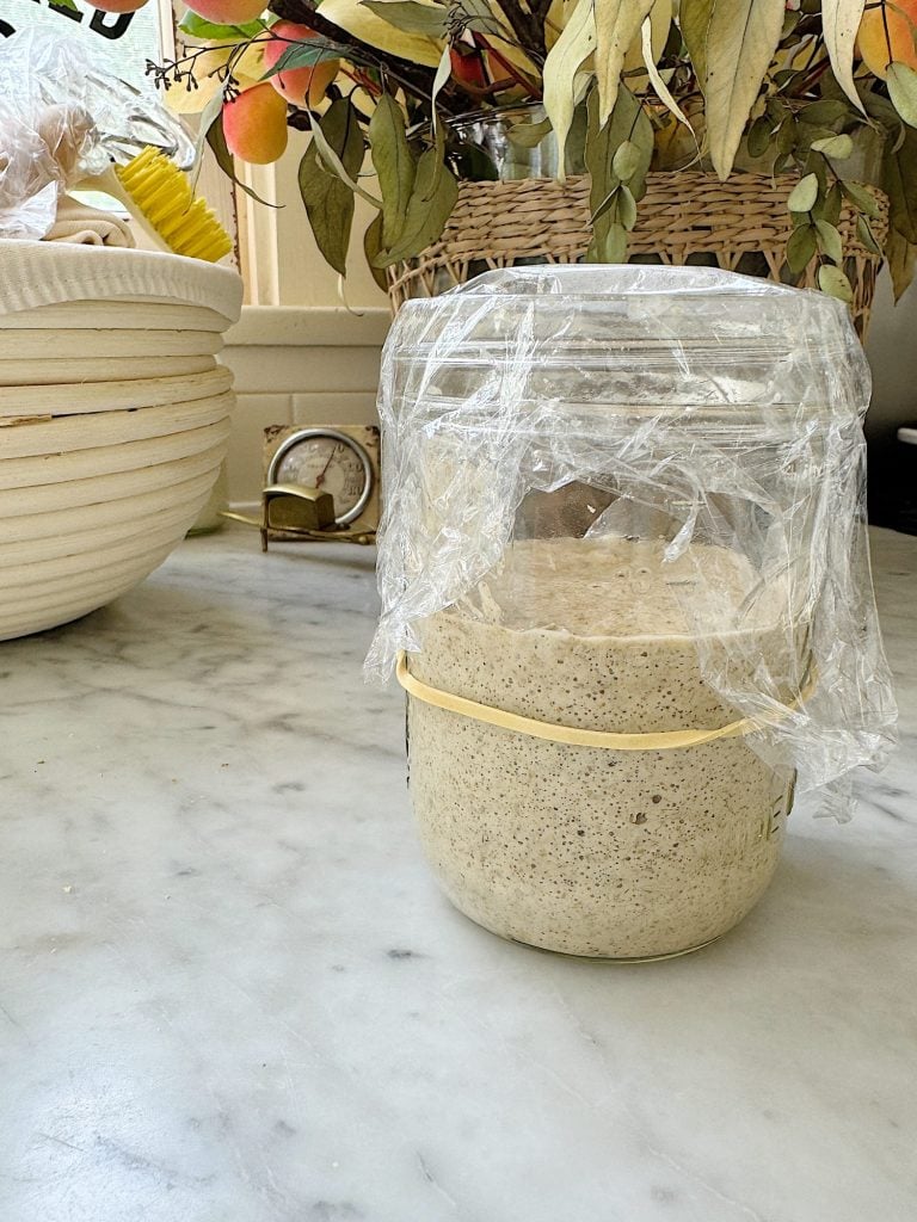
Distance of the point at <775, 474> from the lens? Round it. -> About 13 in.
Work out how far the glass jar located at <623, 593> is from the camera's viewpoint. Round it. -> About 14 in.
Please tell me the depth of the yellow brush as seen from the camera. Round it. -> About 23 in.
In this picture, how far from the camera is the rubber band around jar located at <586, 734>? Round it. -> About 13 in.
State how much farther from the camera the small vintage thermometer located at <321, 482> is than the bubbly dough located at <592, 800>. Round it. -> About 15 in.
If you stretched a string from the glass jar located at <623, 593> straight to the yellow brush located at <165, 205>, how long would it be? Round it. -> About 13 in.
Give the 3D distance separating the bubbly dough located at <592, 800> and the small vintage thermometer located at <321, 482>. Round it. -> About 16 in.
